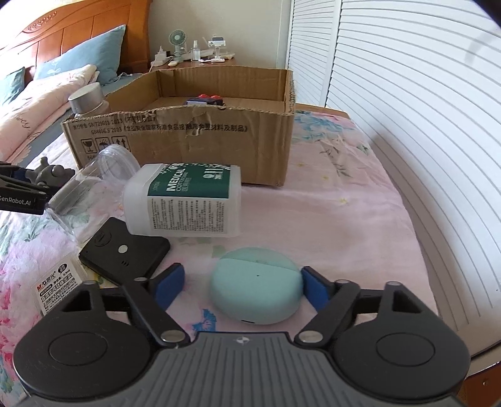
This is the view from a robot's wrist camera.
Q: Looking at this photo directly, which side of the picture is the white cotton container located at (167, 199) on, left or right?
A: Left.
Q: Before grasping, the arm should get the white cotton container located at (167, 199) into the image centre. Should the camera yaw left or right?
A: Left.
